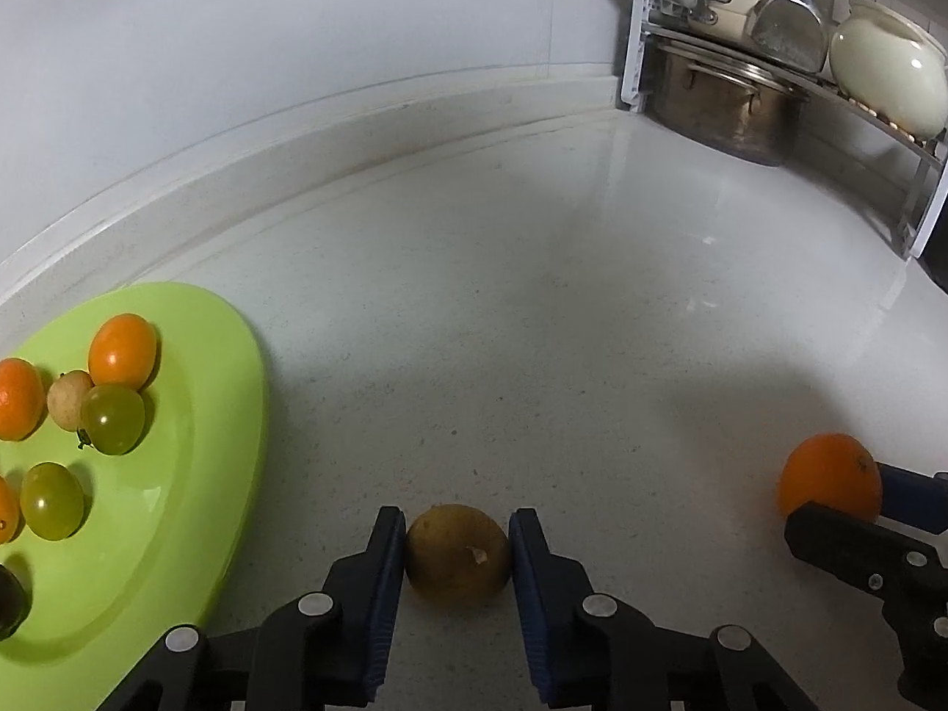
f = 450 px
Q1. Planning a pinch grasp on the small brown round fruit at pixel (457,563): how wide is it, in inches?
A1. My estimate is 1.0 in.

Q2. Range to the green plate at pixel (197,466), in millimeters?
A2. Its depth is about 132 mm.

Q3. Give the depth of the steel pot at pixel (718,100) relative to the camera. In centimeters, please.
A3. I'd estimate 34.1 cm.

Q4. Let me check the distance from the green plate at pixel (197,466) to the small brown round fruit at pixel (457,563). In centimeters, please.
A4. Looks like 9.4 cm.

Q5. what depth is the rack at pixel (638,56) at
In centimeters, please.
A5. Around 38.1 cm.

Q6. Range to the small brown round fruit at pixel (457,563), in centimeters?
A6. 10.1 cm or so.

